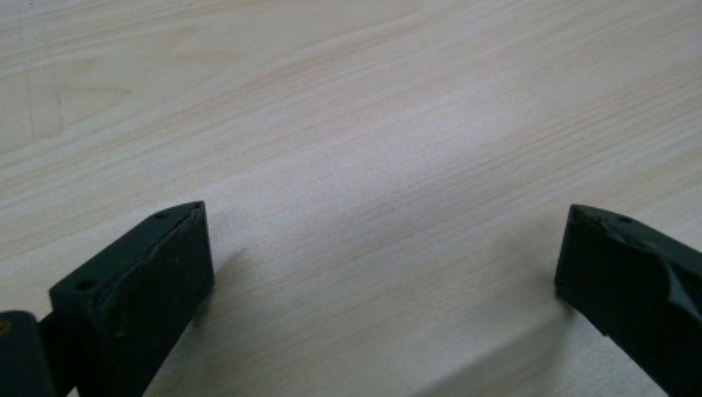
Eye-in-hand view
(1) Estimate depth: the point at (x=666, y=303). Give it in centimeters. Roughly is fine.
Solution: About 6 cm
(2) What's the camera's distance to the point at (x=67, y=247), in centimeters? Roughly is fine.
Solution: About 11 cm
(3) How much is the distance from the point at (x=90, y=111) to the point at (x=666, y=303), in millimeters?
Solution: About 171 mm
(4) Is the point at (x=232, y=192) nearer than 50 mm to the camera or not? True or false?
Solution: False
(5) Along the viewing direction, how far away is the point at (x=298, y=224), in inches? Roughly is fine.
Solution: About 4 in
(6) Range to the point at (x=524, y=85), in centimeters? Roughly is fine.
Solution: About 13 cm
